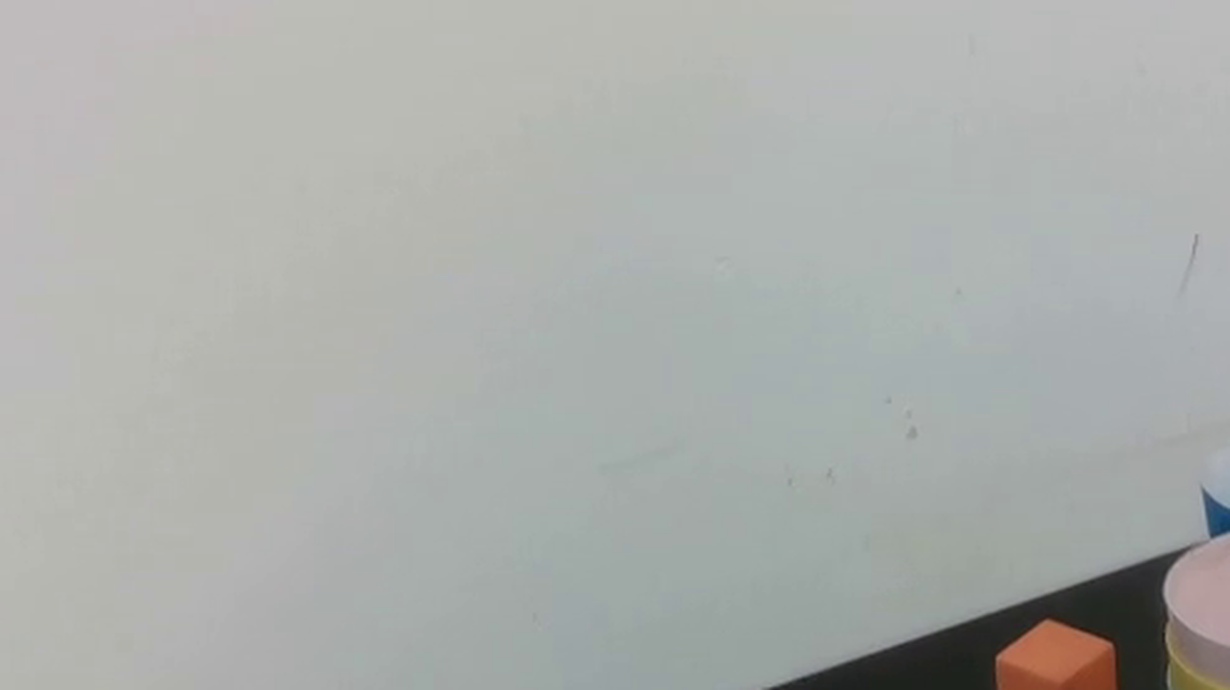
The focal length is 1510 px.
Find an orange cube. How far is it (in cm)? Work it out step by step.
Position in the image: (1059, 671)
Edges: (997, 686), (1116, 686)
Apparent span = 1116 - 997 = 119 px
Physical span ≈ 5.2 cm
Distance from the camera = focal length · physical span / apparent span = 1510 · 5.2 / 119 = 66.0 cm
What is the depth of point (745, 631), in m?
0.723
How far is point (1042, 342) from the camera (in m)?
0.713
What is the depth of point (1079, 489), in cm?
76.1
